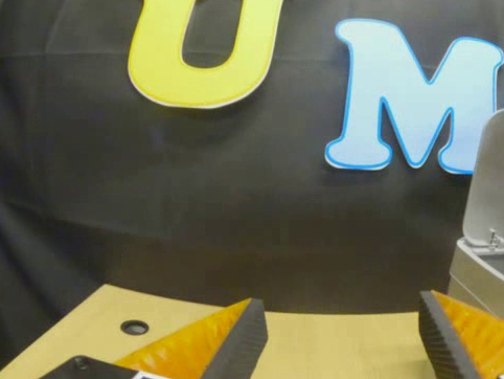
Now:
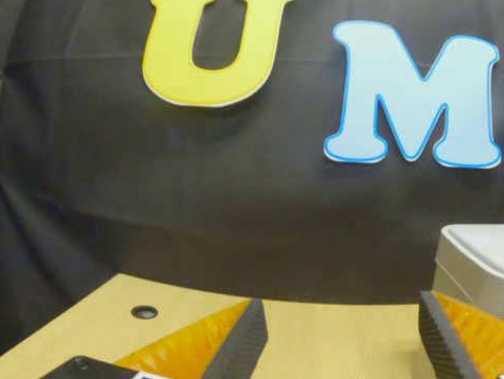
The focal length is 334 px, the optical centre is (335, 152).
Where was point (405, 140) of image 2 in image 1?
[410, 146]
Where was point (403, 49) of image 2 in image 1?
[407, 50]
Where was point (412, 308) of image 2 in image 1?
[414, 314]
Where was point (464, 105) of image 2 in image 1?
[470, 109]
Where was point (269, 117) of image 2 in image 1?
[266, 120]
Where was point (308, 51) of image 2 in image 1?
[309, 50]
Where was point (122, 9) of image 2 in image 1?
[109, 3]
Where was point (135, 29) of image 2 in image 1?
[121, 24]
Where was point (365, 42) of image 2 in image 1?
[368, 41]
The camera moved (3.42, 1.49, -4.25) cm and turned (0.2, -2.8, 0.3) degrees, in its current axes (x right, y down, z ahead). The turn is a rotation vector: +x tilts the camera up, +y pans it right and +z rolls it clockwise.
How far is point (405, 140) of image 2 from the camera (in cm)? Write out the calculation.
Same point in image 1: (410, 146)
Lens distortion: small
With the camera's turn undone = (410, 146) rotated by (-0.2, 2.8, -0.3) degrees = (427, 147)
Disparity in x = 427 - 405 = 22 px
Pixels from centre = 427 - 335 = 92 px
Depth = (focal length × move right - pixels from centre × move ahead) / disparity = (334 × 3.42 - 92 × (-4.25)) / 22 = (1142.28 - (-391)) / 22 = 1533.28 / 22 = 69.7 cm
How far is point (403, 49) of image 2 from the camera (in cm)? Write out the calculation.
Same point in image 1: (407, 50)
Lens distortion: too large to triangulate
Depth ≈ 69.2 cm
